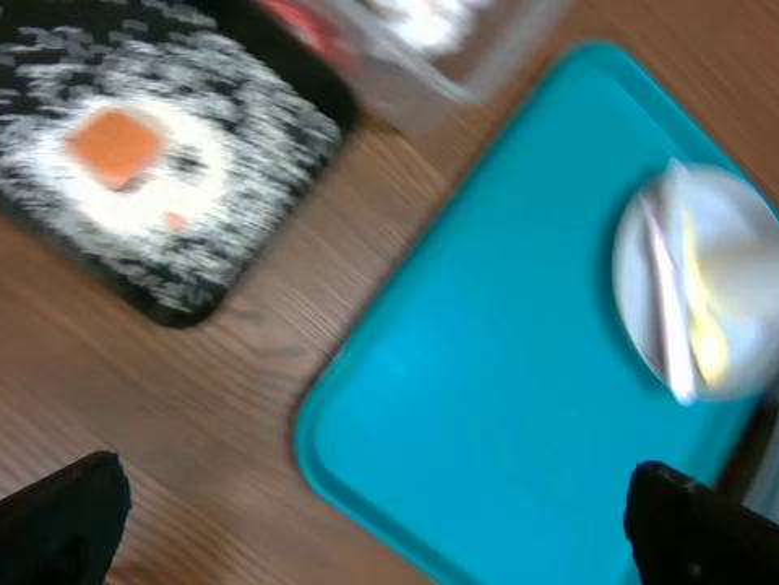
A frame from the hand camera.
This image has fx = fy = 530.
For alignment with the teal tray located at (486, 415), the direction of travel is right.
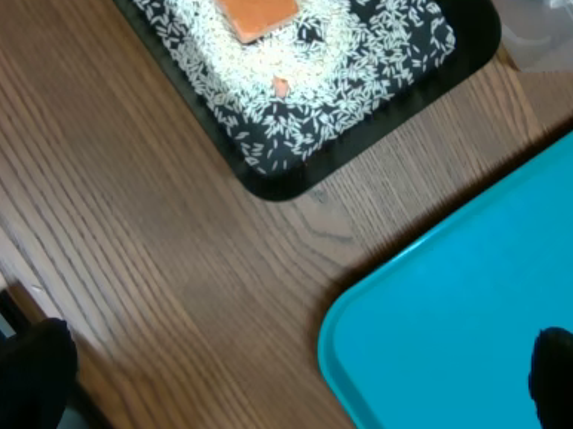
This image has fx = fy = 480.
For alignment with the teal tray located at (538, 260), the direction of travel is right.
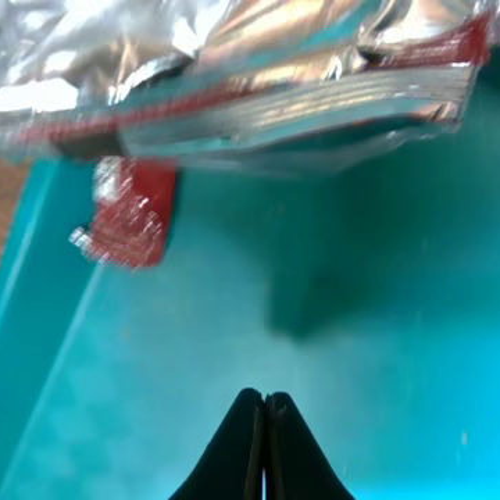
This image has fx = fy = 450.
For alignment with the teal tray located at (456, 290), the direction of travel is right.
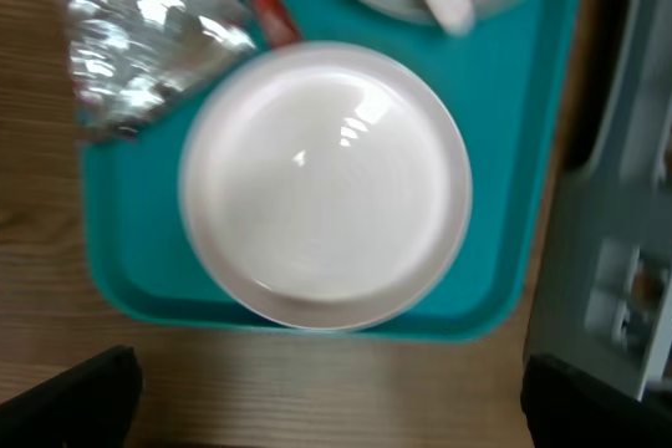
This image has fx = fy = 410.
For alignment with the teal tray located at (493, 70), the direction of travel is right.
